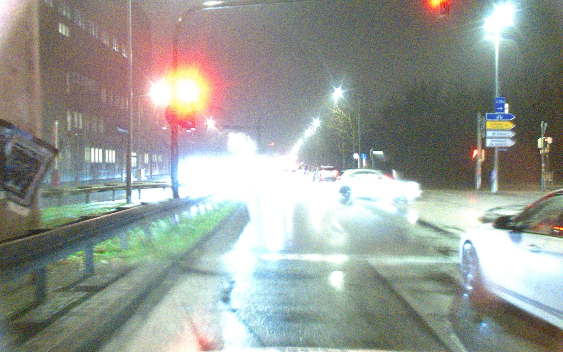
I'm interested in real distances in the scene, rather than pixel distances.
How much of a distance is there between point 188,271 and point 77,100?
52.9 m

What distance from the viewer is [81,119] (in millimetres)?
55408

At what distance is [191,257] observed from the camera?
817 centimetres

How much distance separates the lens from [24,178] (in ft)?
17.3

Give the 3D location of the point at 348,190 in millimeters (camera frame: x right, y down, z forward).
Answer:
(3153, 831, 24045)

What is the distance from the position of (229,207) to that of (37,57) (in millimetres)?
10627

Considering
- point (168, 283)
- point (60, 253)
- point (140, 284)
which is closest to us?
point (60, 253)

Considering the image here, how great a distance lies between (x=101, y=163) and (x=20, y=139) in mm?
60190

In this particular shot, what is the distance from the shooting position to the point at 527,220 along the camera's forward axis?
530 cm

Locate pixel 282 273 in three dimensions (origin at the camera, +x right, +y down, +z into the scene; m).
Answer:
(-0.05, 1.46, 7.23)

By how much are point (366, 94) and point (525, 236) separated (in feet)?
183

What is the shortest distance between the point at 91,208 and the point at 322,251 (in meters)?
9.48

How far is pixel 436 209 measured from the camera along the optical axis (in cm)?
1884

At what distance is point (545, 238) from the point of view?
463 centimetres

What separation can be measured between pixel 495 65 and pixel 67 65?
143 feet

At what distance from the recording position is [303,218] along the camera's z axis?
15.3 m

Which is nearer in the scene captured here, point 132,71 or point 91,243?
point 91,243

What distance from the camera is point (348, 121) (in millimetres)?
61189

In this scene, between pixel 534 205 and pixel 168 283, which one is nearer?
pixel 534 205

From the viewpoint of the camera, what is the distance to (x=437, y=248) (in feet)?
31.7

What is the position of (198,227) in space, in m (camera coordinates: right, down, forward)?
(-2.00, 1.18, 10.86)

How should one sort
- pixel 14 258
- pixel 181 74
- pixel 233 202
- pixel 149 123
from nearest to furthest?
pixel 14 258 → pixel 181 74 → pixel 233 202 → pixel 149 123

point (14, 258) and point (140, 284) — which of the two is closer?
point (14, 258)
